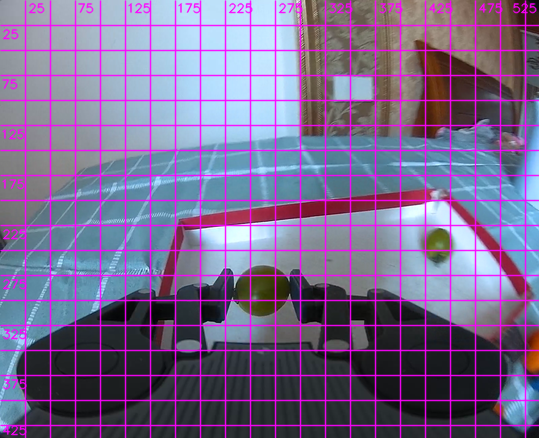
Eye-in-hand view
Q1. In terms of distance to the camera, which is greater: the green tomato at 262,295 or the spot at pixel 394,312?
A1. The green tomato at 262,295.

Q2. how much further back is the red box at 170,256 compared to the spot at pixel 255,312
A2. 5.9 centimeters.

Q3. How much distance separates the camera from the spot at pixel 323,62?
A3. 65.8 centimeters.

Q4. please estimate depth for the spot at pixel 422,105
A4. 86.8 centimeters.

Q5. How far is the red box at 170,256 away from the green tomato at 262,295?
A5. 10.1 centimeters.

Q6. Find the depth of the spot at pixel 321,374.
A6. 5.0 centimeters.

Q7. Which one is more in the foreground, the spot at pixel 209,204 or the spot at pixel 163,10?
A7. The spot at pixel 209,204.

